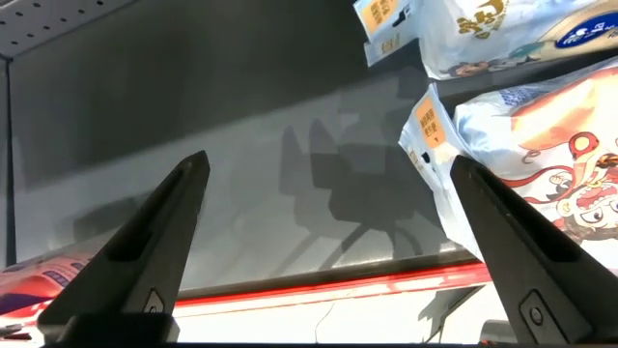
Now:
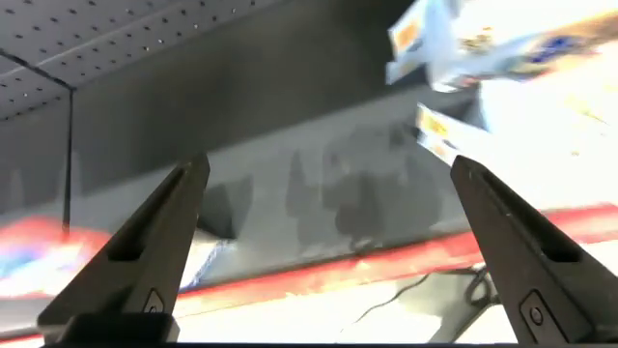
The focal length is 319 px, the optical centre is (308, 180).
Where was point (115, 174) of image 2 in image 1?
[59, 166]
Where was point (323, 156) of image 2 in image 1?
[289, 155]
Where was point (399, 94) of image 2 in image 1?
[385, 77]
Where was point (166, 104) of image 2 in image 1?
[112, 83]
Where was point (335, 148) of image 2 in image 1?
[303, 146]
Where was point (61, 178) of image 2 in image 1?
[1, 169]
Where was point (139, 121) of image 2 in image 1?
[83, 103]
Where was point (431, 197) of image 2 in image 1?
[416, 216]
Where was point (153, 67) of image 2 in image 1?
[95, 34]
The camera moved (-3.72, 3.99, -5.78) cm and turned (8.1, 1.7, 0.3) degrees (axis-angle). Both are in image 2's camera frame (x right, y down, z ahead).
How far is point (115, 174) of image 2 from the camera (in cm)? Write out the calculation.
Match in image 1: (59, 166)
Lens distortion: small
Without the rotation = (59, 166) rotated by (-8.1, -1.7, -0.3) degrees = (42, 213)
Shift in x = 42 - 115 = -73 px
Pixels from centre = 42 - 308 = -266 px
Depth = (focal length * move right - pixels from centre * move ahead) / shift = (319 * (-3.72) - (-266) * (-5.78)) / (-73) = (-1186.68 - 1537.48) / (-73) = -2724.16 / (-73) = 37.3 cm
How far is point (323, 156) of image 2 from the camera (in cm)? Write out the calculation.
Match in image 1: (289, 155)
Lens distortion: small
Without the rotation = (289, 155) rotated by (-8.1, -1.7, -0.3) degrees = (279, 200)
Shift in x = 279 - 323 = -44 px
Pixels from centre = 279 - 308 = -29 px
Depth = (focal length * move right - pixels from centre * move ahead) / shift = (319 * (-3.72) - (-29) * (-5.78)) / (-44) = (-1186.68 - 167.62) / (-44) = -1354.3 / (-44) = 30.8 cm
